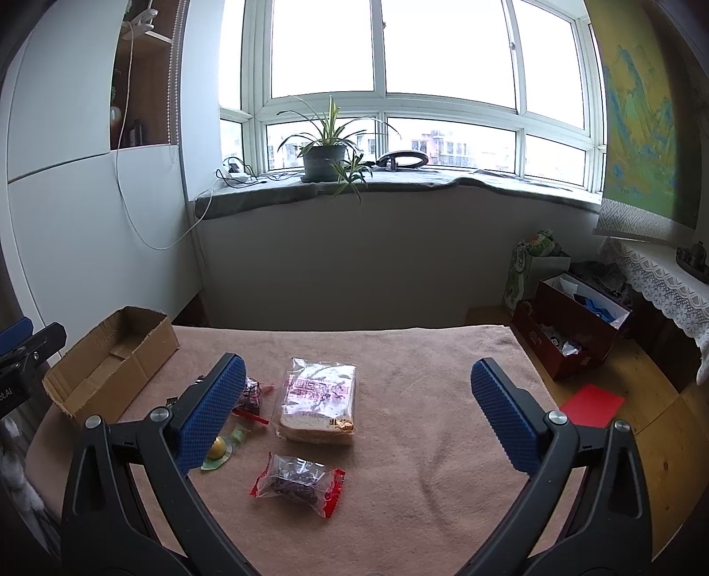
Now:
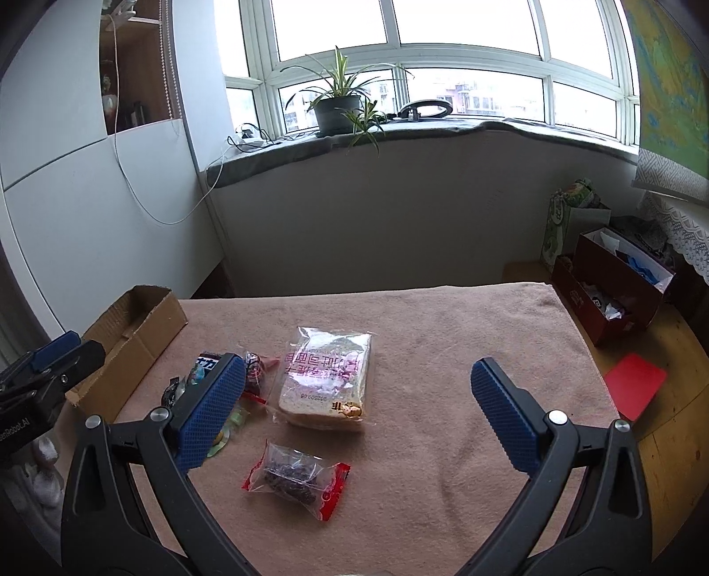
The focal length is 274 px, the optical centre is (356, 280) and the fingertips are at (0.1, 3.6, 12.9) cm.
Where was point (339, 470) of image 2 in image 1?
[337, 475]
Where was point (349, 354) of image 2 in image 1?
[339, 381]
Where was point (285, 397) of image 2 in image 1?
[285, 416]
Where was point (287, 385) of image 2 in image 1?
[287, 406]
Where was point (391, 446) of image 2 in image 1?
[377, 456]
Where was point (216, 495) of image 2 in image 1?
[221, 504]
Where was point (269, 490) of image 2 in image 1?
[276, 494]
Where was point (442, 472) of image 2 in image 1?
[422, 475]
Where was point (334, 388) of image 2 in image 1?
[329, 408]
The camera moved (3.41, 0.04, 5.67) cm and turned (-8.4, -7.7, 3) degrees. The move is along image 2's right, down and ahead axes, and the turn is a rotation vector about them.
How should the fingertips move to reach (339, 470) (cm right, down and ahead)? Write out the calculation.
In image 1: (337, 475)
Lens distortion: too large to triangulate
Depth by eye: about 18.2 cm
Right of the camera: about -1.4 cm
Down from the camera: about 15.4 cm
From the fingertips = (right, down, depth) - fingertips = (-1.4, 15.4, 18.2) - (0.1, 3.6, 12.9) = (-1.5, 11.8, 5.3) cm
Would the fingertips close on that exact spot? no
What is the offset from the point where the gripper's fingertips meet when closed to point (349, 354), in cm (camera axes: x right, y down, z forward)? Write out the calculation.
In image 1: (339, 381)
Lens distortion: small
Without the rotation = (339, 381) rotated by (8.4, 7.7, -3) degrees = (380, 337)
Parallax in x = 380 - 349 = 31 px
Pixels from centre = 380 - 356 = 24 px
Depth = (focal length * move right - pixels from centre * move ahead) / parallax = (274 * 3.41 - 24 * 5.67) / 31 = (934.34 - 136.08) / 31 = 798.26 / 31 = 25.8 cm
Right of the camera: about -0.7 cm
Down from the camera: about 7.1 cm
From the fingertips = (right, down, depth) - fingertips = (-0.7, 7.1, 25.8) - (0.1, 3.6, 12.9) = (-0.8, 3.5, 12.9) cm
Would the fingertips close on that exact spot? no
